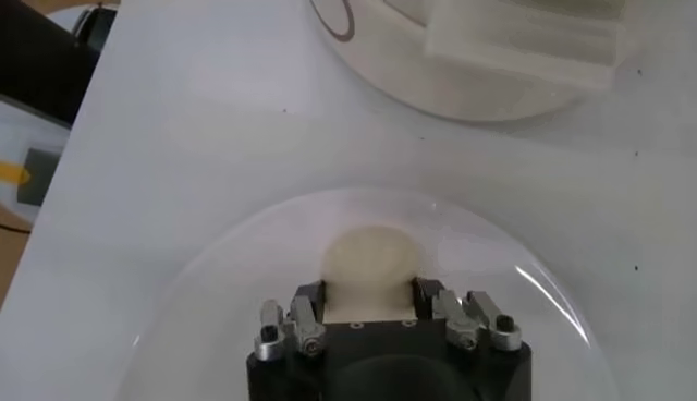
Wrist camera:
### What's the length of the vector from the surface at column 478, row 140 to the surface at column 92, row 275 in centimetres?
About 30.4cm.

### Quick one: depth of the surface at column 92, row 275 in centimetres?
About 24.8cm.

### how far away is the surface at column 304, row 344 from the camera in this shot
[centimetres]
About 14.6cm.

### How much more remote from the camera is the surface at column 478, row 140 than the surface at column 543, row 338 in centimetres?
About 4.1cm.

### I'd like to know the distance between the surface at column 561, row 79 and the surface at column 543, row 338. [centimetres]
About 18.0cm.

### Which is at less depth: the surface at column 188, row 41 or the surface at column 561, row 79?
The surface at column 561, row 79.

